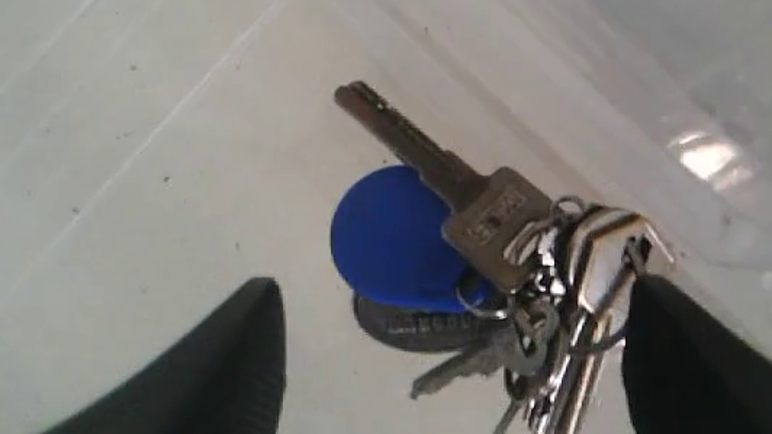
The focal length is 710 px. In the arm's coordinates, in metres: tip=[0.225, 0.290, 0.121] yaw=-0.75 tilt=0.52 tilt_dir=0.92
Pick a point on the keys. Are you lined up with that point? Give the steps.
Keys: at (501, 224)
Going straight down, the gripper lands at: (464, 312)
Error right in the picture ≈ 0.008 m
Error up in the picture ≈ 0.018 m
Picture right, in the arm's axes = (cos(yaw), sin(yaw)) = (cos(-0.75), sin(-0.75)) = (0.732, -0.682)
Picture up, in the arm's axes = (-sin(yaw), cos(yaw)) = (0.682, 0.732)
Move = error right * picture right + error up * picture up = 0.008 * (0.732, -0.682) + 0.018 * (0.682, 0.732) = (0.018, 0.008) m
Target = tip + move = (0.225, 0.290) + (0.018, 0.008) = (0.243, 0.298) m
Distance to move = sqrt(0.018^2 + 0.008^2) = 0.01970 m
Lined up (within 0.02 m)? 0.01970 < 0.02, so yes
